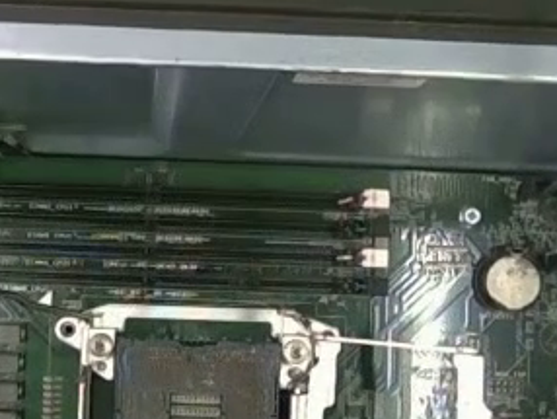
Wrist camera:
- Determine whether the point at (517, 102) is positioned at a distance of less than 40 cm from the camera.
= Yes
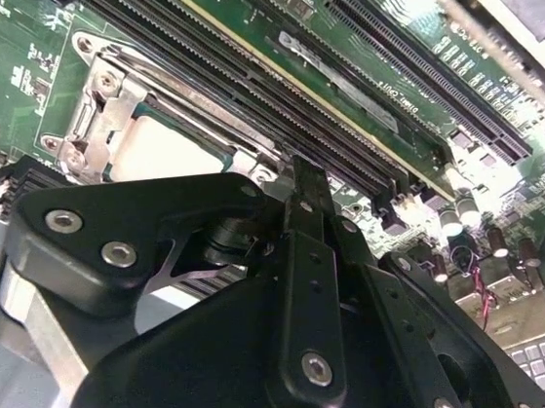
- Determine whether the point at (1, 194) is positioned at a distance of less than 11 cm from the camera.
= No
